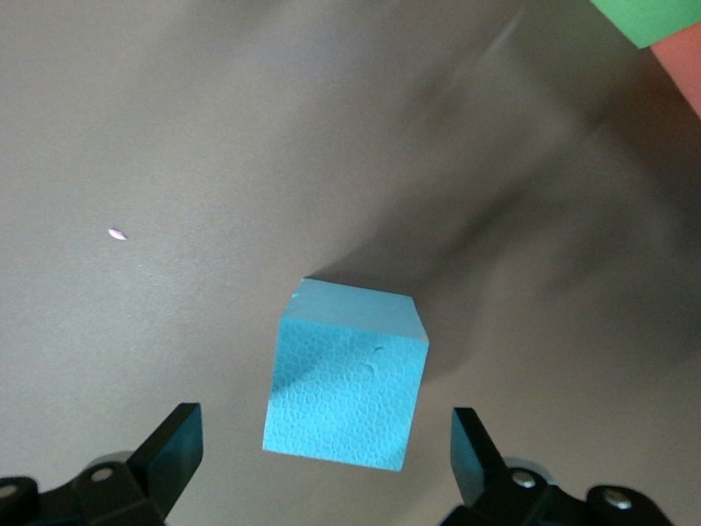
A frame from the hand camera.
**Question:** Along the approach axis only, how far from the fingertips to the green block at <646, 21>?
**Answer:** 2.9 cm

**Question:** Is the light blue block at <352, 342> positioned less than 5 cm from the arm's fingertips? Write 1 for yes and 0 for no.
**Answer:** 1

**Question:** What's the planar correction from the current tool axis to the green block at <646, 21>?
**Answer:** Right 13.4 cm; up 16.5 cm

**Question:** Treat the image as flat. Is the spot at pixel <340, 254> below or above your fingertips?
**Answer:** Above

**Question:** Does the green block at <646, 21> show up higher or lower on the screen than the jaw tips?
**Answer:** Higher

